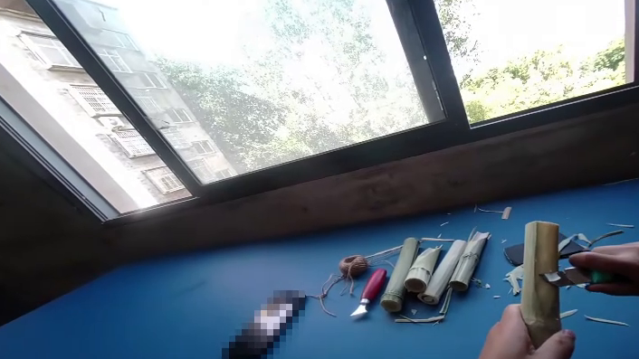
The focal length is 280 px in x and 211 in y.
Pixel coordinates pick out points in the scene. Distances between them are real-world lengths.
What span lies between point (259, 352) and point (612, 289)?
0.51 m

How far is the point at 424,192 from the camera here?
807 millimetres

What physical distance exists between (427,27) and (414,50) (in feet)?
0.19

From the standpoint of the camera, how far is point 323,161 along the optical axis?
899 millimetres

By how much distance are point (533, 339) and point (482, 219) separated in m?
0.49

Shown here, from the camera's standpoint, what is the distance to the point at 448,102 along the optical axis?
70.2cm

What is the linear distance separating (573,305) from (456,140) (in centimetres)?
56.8

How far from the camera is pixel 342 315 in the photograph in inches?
17.46

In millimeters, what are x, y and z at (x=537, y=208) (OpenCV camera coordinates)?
(510, 84, 566)

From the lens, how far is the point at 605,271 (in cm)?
18.6

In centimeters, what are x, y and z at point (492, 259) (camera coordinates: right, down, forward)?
(30.6, 18.6, 43.0)

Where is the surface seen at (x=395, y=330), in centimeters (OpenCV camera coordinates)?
(10.6, 28.7, 35.6)

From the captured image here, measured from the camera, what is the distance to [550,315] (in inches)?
6.99

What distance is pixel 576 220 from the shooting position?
45.4 cm

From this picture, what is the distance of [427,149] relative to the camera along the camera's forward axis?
2.494 feet

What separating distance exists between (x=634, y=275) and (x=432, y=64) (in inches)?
27.28

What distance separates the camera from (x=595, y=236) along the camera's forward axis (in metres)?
0.38
